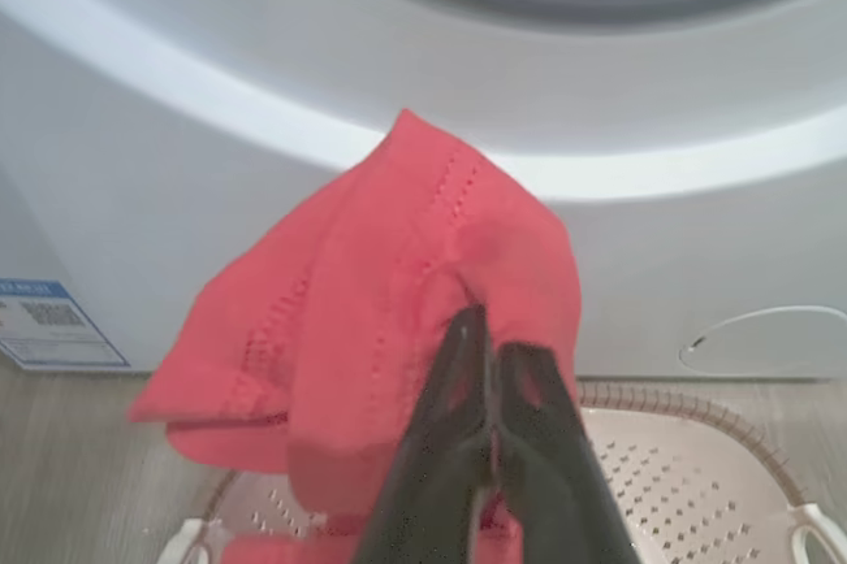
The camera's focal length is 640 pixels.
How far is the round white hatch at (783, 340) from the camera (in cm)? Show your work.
Physical size ≈ 11.3 cm
Edge pixels: (688, 344), (846, 338)
Size in pixels = √((846 - 688)² + (344 - 338)²) = 158 px
Depth = focal length × physical size / size in pixels = 640 × 11.3 / 158 = 45.8 cm
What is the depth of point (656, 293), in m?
0.372
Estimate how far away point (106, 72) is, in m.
0.219
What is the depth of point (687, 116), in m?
0.278
